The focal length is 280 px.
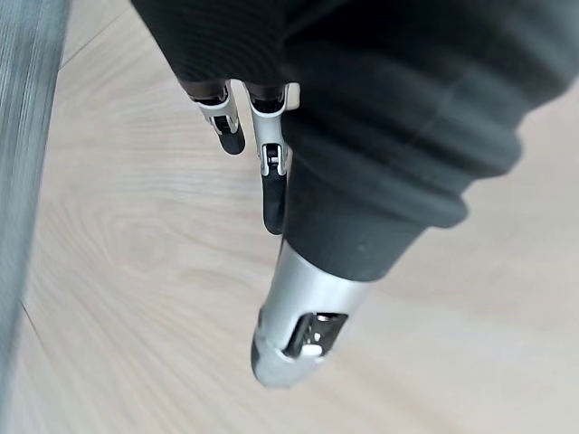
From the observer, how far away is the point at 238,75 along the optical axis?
0.273ft

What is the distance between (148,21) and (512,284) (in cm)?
18.8

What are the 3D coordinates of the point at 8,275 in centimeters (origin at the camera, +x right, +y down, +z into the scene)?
(-51.8, 7.6, 50.7)

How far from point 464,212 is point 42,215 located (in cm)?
62.2

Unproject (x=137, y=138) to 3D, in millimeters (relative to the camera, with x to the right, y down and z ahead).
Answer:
(-194, -116, 349)

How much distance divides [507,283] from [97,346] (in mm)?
433

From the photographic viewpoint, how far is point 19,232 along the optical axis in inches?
19.80

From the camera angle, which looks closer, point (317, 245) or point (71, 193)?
point (317, 245)

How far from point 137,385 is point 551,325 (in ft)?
1.18

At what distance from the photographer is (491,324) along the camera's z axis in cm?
15.2

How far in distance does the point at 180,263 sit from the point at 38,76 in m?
0.49

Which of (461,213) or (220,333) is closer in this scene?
(461,213)

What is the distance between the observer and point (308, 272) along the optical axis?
69 mm

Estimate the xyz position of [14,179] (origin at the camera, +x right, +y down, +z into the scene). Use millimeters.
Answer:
(-495, -94, 496)

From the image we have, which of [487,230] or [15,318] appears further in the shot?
[15,318]

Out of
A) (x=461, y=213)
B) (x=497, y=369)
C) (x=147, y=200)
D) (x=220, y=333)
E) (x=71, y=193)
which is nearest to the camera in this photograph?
(x=461, y=213)

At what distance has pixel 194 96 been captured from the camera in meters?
0.12

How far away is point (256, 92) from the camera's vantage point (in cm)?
12.2

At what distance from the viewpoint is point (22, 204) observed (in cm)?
50.1

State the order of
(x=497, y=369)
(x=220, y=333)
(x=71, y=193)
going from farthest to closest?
(x=71, y=193) > (x=220, y=333) > (x=497, y=369)

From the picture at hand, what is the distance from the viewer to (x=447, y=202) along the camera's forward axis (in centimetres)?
5.8

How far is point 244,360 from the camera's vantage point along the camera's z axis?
0.23 meters
